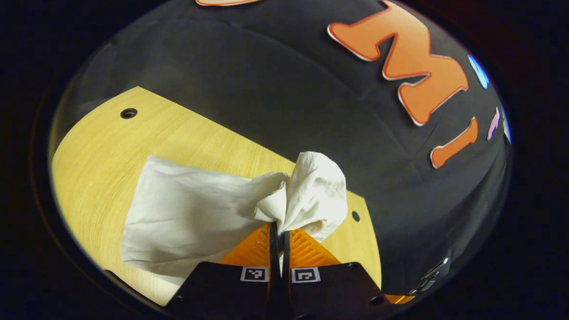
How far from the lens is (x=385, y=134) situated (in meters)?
0.331

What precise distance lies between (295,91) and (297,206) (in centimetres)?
26.2

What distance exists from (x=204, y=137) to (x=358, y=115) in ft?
1.128

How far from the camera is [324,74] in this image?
248mm

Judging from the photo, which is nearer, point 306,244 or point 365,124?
point 306,244

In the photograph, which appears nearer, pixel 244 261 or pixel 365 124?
pixel 244 261

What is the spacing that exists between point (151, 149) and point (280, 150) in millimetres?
302

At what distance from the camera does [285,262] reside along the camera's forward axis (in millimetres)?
76

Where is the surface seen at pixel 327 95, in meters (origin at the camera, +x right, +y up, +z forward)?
(0.090, 0.151, 0.285)

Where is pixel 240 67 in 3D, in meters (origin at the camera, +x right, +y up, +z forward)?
(-0.084, 0.206, 0.244)

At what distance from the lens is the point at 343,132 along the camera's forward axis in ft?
1.154

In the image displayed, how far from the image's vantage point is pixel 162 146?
0.738ft

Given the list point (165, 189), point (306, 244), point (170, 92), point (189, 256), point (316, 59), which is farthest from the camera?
point (170, 92)

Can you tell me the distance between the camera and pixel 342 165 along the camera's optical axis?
43.1 cm

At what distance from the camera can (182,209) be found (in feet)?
0.572

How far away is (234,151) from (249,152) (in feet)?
0.125

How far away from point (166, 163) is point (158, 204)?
0.083 meters

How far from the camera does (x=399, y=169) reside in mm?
420

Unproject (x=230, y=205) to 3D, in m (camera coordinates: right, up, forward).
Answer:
(-0.081, -0.078, 0.212)

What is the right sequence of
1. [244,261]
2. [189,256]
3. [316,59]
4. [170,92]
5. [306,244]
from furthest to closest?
[170,92] > [316,59] > [189,256] > [306,244] > [244,261]

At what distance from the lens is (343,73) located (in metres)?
0.238

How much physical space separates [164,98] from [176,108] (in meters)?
0.069

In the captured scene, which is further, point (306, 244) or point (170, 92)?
point (170, 92)
